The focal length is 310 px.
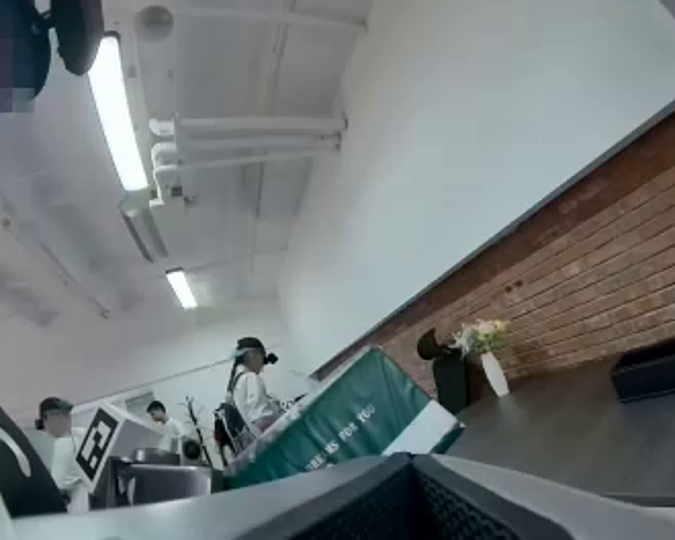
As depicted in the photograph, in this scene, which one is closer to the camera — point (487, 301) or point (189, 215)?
point (487, 301)

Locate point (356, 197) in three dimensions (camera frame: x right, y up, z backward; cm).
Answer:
(12.8, 51.6, -220.3)

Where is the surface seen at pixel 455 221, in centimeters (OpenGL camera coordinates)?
(54.3, 23.7, -138.4)

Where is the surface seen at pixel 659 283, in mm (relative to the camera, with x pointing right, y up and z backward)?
(1036, -11, -672)

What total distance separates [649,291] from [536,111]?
0.75 m

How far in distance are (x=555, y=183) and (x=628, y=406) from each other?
2.506 feet

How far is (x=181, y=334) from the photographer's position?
14.870 feet

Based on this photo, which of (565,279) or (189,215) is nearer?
(565,279)

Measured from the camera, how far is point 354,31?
72.62 inches

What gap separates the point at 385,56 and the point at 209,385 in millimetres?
4525

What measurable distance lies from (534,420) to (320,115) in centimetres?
251.7

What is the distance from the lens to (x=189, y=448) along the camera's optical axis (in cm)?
23.7

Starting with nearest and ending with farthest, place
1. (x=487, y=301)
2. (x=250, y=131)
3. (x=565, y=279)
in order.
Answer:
(x=565, y=279) < (x=487, y=301) < (x=250, y=131)

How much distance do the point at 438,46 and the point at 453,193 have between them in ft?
2.35

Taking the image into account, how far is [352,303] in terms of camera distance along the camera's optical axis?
8.584ft

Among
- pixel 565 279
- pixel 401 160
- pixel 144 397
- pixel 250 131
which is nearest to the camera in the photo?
pixel 565 279

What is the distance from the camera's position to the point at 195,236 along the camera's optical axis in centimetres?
337.6

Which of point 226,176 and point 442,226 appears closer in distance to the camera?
point 442,226

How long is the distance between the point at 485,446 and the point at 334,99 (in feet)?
7.92

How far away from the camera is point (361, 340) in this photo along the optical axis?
110.67 inches

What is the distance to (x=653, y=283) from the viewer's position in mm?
691

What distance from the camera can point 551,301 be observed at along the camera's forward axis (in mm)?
1087

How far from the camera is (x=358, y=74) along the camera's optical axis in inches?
75.42
